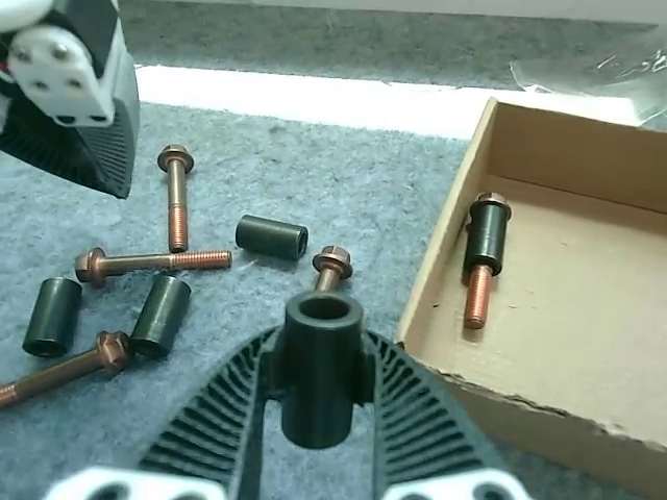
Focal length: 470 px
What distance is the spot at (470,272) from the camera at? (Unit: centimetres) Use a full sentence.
The spot at (470,272) has a depth from the camera of 23.3 cm.

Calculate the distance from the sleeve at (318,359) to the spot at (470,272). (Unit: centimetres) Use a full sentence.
Measured point to point, the sleeve at (318,359) and the spot at (470,272) are 14.1 cm apart.

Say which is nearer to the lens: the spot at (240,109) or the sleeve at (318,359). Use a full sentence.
Looking at the spot at (240,109) and the sleeve at (318,359), what sits nearer the lens is the sleeve at (318,359).

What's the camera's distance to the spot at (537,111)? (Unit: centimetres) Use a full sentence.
The distance between the lens and the spot at (537,111) is 23.8 cm.

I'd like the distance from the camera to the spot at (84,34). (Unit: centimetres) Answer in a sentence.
The camera's distance to the spot at (84,34) comes out to 13.4 cm.

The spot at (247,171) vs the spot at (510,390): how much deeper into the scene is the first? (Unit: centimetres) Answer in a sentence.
The distance from the camera to the spot at (247,171) minus the distance to the spot at (510,390) comes out to 9.4 cm.

